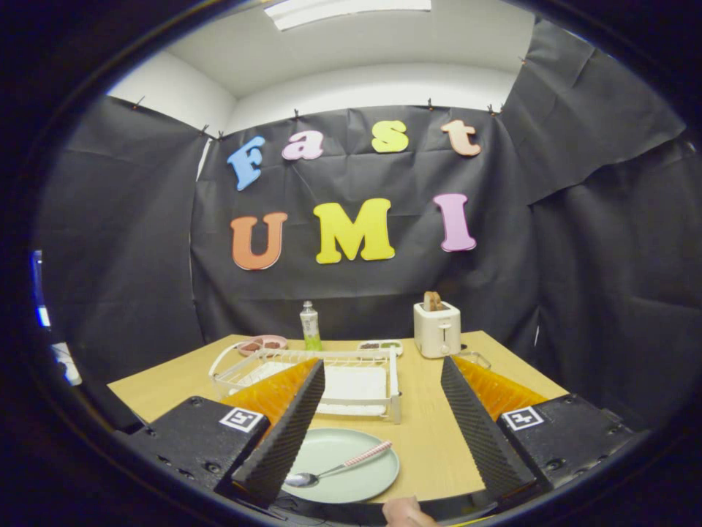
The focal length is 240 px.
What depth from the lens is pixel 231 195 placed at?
113.2 cm

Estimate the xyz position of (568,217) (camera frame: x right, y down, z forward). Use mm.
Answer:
(834, -221, 604)

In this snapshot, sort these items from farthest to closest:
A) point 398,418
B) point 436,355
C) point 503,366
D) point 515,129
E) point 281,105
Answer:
point 281,105, point 515,129, point 436,355, point 503,366, point 398,418

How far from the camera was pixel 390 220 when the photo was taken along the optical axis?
40.28 inches

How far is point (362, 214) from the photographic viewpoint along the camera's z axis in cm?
104.4

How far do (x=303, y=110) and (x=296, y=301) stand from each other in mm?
1280

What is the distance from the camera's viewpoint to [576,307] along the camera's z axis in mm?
564

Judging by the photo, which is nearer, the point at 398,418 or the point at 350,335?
the point at 398,418

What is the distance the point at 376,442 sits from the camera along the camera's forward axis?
0.257 meters

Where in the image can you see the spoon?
(339, 468)

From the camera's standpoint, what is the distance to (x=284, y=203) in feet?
3.575

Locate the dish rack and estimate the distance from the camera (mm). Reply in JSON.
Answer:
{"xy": [355, 385], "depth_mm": 483}

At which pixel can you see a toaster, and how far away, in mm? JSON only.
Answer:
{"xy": [438, 329], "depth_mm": 629}

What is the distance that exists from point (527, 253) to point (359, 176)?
0.911 metres

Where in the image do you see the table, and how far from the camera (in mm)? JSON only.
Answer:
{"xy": [423, 431], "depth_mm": 290}

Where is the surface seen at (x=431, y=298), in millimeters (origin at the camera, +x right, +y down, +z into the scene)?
(260, 131, 734)

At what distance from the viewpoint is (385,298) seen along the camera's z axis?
0.990m

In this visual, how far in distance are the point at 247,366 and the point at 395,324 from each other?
63.9 cm

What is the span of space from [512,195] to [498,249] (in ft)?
1.104

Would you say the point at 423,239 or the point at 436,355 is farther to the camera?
the point at 423,239

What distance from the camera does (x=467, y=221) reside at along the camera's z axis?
0.964 metres
